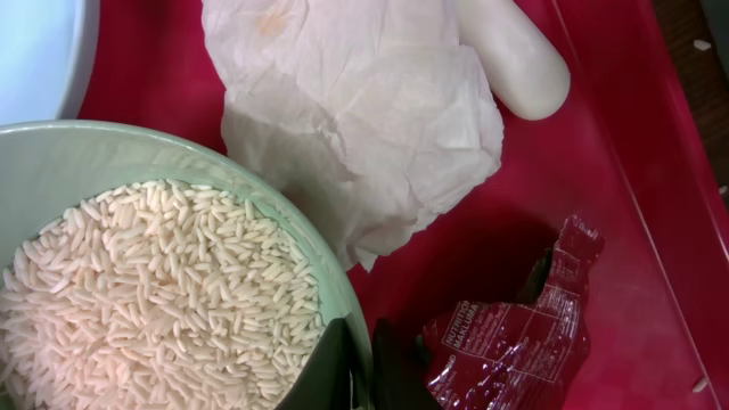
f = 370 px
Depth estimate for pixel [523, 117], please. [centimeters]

11.3 centimeters.

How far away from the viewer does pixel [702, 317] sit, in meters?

0.130 meters.

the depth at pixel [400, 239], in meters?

0.095 meters.

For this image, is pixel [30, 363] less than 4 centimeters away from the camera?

No.

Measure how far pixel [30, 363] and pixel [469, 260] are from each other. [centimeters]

13.3 centimeters.

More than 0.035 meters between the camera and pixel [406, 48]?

Yes.

